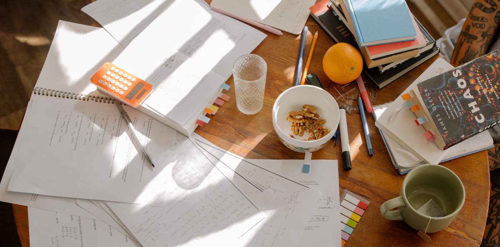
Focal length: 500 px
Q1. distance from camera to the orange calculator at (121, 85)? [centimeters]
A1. approximately 82.7 cm

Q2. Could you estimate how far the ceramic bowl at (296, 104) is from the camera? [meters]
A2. approximately 0.810 m

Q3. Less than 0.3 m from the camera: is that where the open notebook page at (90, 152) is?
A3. no

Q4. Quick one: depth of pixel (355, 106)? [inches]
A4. approximately 33.3 in

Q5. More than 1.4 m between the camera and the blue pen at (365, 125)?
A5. no

